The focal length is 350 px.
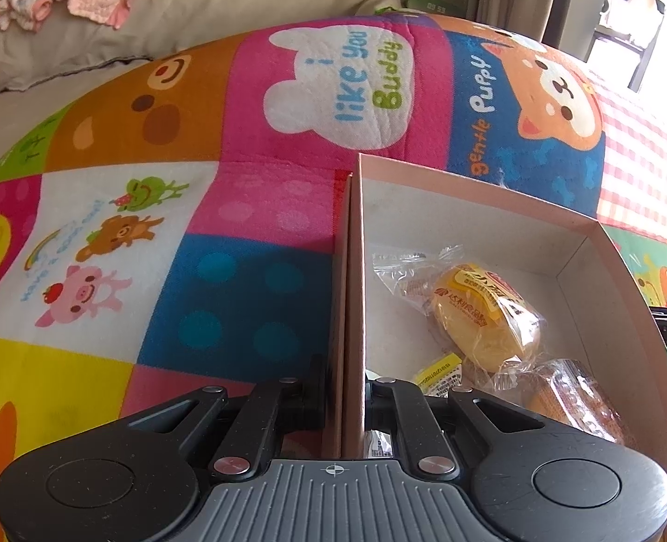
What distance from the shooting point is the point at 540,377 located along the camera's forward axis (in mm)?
144

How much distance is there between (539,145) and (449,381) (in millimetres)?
269

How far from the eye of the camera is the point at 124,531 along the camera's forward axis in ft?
0.116

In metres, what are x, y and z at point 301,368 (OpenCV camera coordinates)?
(-0.016, 0.048, 0.166)

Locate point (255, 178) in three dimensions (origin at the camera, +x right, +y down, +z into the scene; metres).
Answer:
(-0.062, -0.074, 0.267)

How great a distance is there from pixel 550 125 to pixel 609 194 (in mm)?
118

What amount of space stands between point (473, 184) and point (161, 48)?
932 mm

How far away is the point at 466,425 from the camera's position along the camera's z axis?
73 mm

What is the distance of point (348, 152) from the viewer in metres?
0.283

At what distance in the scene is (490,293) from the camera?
0.556 feet

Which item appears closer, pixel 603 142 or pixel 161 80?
pixel 161 80

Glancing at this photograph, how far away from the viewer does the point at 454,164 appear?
28.9 centimetres

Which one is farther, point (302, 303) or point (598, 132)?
point (598, 132)

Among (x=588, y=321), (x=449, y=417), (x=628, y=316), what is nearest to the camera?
(x=449, y=417)

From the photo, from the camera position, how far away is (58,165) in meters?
0.249

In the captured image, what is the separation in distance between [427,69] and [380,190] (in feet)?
0.541

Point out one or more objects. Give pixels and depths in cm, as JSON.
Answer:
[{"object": "small yellow packet", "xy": [439, 376], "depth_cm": 15.7}, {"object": "pink cardboard box", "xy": [583, 253], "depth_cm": 21.1}, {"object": "wrapped brown cake", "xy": [569, 396], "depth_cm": 13.5}, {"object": "wrapped yellow bun", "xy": [486, 318], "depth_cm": 16.5}]

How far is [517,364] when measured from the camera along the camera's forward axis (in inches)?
5.97
